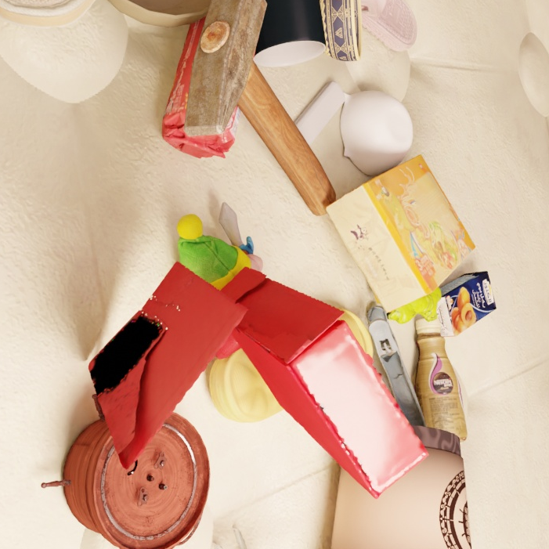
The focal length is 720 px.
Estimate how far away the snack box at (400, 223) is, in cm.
88.5
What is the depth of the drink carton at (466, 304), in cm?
103.2
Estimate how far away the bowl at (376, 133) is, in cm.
94.5
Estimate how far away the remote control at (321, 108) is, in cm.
88.8
